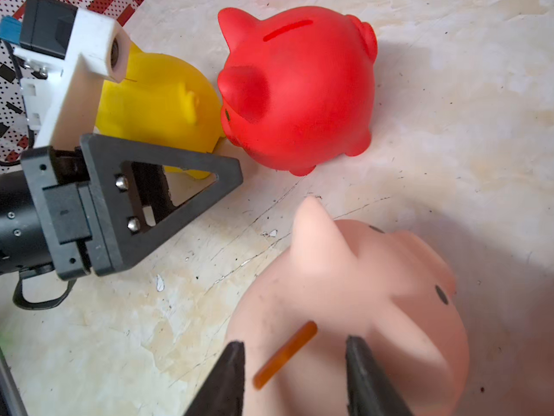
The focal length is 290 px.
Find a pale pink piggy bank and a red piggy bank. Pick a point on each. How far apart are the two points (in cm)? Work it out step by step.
Pale pink piggy bank: at (356, 278), depth ≈ 11.3 cm
Red piggy bank: at (296, 86), depth ≈ 18.3 cm
Offset across the image ≈ 9.8 cm
Depth offset = 18.3 - 11.3 = 7.0 cm
Total distance = √(offset across the image² + depth offset²) = √(9.8² + 7.0²) = 12.0 cm
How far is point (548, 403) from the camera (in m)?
0.149
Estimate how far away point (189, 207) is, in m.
0.170
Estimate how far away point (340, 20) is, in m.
0.190
